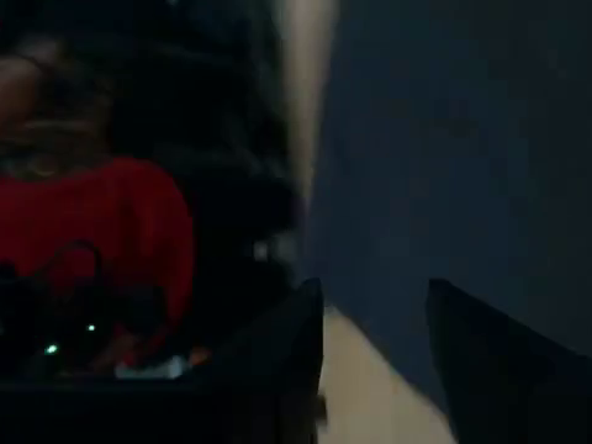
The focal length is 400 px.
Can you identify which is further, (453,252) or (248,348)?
(453,252)

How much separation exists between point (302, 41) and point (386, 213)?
18.2 centimetres

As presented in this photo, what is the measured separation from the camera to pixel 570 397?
4.6 cm

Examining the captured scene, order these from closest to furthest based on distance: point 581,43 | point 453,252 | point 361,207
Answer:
point 581,43 < point 453,252 < point 361,207

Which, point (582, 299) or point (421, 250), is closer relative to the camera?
point (582, 299)

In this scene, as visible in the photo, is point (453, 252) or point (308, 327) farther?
point (453, 252)

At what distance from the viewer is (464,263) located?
204 millimetres

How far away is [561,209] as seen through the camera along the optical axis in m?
0.160

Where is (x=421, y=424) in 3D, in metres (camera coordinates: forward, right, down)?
(0.235, 0.076, 0.123)

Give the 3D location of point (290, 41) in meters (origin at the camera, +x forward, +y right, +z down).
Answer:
(0.365, -0.004, -0.164)

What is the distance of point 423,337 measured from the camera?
0.232 meters

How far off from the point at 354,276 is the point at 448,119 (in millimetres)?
130

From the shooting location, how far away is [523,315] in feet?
0.578

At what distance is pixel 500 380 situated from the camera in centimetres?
6.2

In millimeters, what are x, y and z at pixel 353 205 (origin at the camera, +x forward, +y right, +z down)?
(288, 42, -12)

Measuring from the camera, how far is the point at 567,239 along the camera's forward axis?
0.519 ft

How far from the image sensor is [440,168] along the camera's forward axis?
0.217 meters

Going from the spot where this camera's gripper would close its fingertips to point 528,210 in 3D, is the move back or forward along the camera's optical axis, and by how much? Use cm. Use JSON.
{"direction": "forward", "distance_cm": 6.5}

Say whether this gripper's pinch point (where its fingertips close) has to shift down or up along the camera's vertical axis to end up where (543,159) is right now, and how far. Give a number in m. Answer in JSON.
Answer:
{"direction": "up", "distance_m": 0.046}

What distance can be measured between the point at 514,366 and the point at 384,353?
21.7cm

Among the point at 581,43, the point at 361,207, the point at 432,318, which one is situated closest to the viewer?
the point at 432,318

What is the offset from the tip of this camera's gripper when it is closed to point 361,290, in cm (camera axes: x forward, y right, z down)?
(17.4, 2.7, 3.0)

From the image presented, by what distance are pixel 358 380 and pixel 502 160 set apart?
18.8 cm

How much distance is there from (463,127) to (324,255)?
15.6 cm

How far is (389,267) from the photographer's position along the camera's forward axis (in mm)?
256

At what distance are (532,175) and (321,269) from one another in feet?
0.621

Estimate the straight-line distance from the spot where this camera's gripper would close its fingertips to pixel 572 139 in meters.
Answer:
0.119
